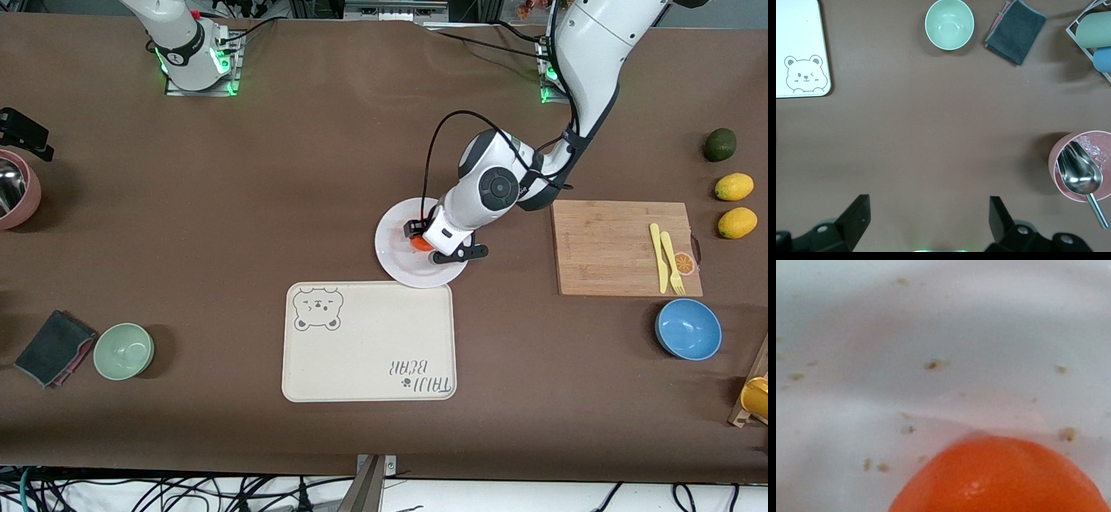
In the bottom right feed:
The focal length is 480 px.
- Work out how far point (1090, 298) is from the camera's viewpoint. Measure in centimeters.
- 15.5 cm
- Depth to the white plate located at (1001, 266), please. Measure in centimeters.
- 14.8 cm
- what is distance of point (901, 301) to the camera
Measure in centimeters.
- 15.1 cm
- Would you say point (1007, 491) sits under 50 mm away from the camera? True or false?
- false
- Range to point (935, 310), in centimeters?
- 15.6 cm
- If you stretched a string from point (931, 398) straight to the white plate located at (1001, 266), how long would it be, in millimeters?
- 51 mm
